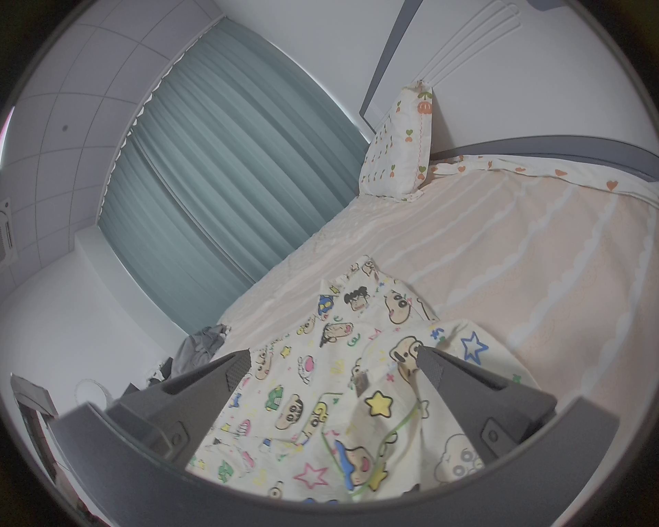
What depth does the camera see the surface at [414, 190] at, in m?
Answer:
Around 0.50 metres
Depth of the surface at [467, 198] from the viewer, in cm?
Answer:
Around 29 centimetres
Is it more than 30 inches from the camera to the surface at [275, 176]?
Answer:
Yes
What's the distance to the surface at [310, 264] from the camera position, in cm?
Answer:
Around 69 centimetres
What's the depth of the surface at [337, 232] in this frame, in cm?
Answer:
Around 79 centimetres
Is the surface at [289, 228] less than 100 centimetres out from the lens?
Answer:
No
